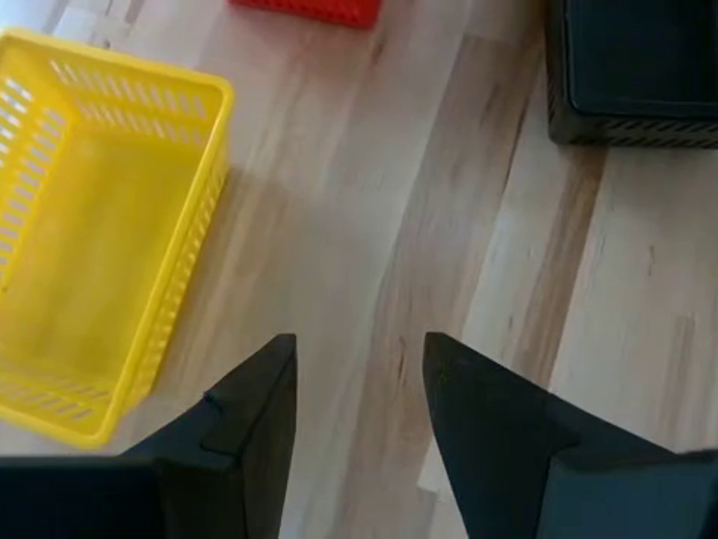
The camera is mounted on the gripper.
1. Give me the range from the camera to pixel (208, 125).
around 227 mm
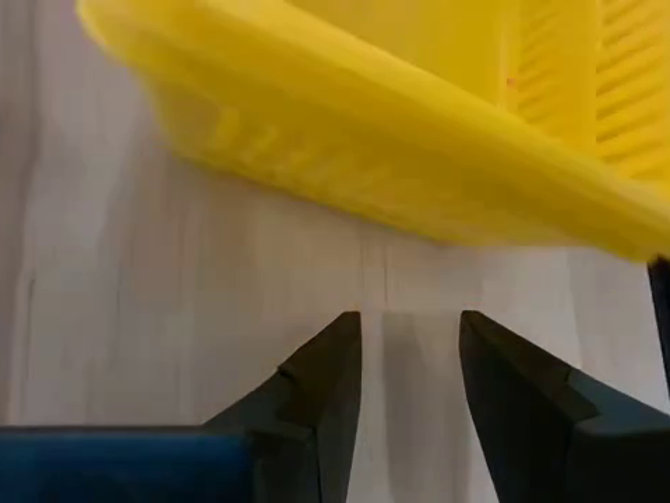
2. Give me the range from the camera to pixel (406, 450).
around 128 mm
